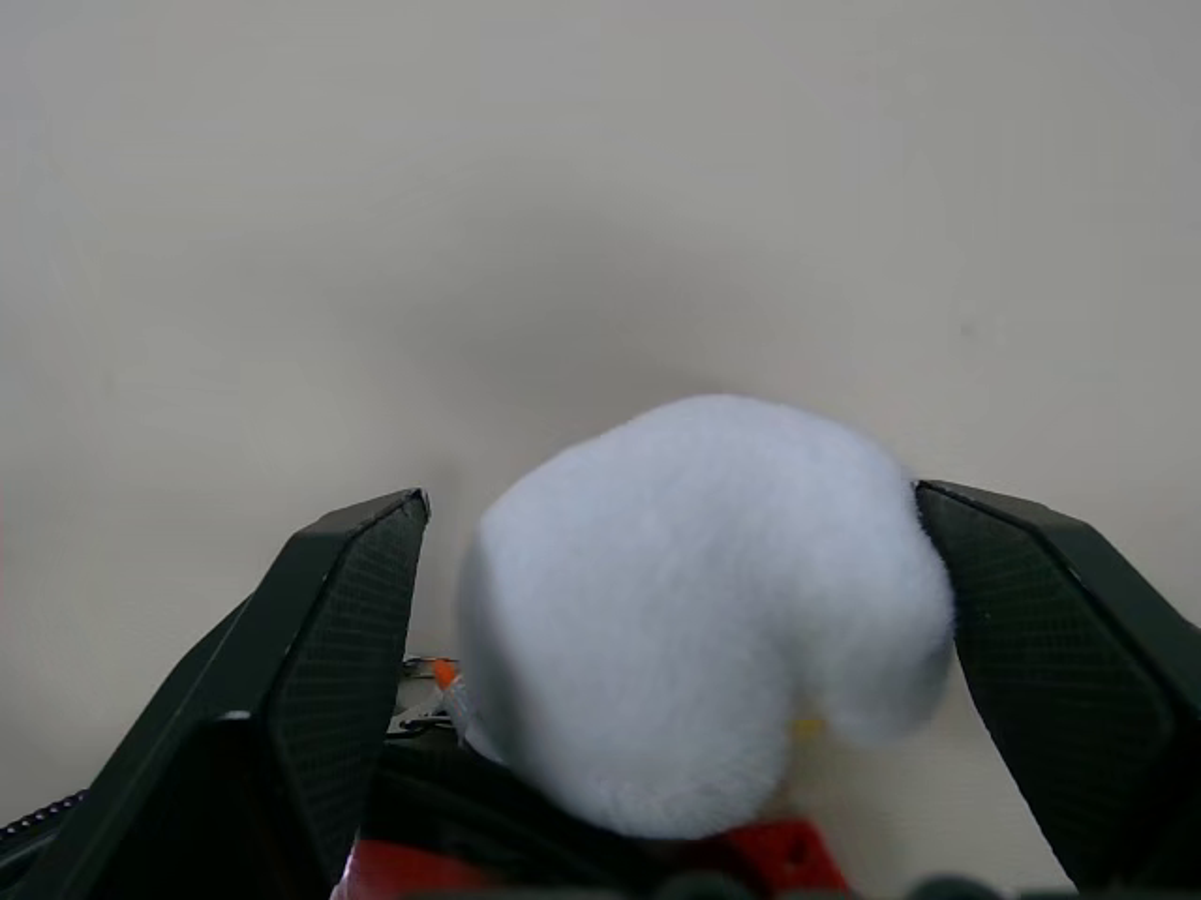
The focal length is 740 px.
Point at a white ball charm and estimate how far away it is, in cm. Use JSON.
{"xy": [704, 602], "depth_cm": 8.7}
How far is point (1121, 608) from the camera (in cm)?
6.5
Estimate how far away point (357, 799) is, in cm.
7.4
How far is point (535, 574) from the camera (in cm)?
9.0
